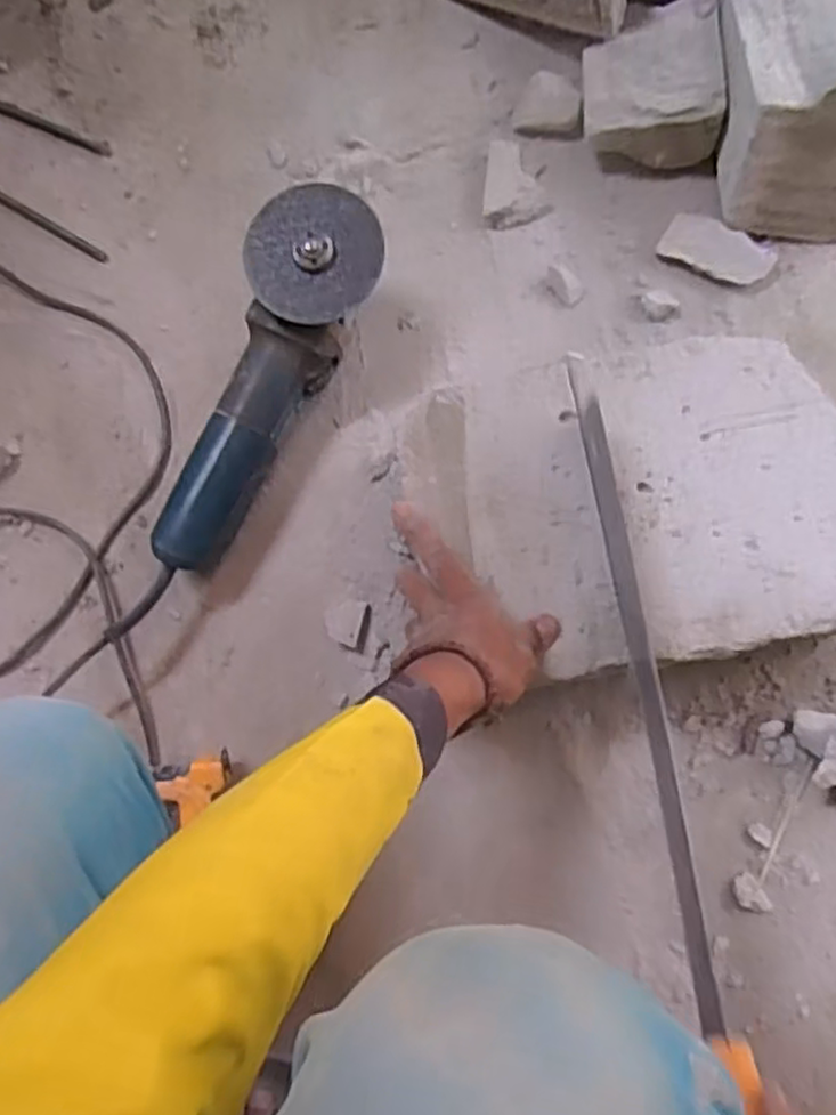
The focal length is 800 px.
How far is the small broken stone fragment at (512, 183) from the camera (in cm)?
63.6
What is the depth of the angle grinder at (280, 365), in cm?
59.8
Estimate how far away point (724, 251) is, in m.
0.611
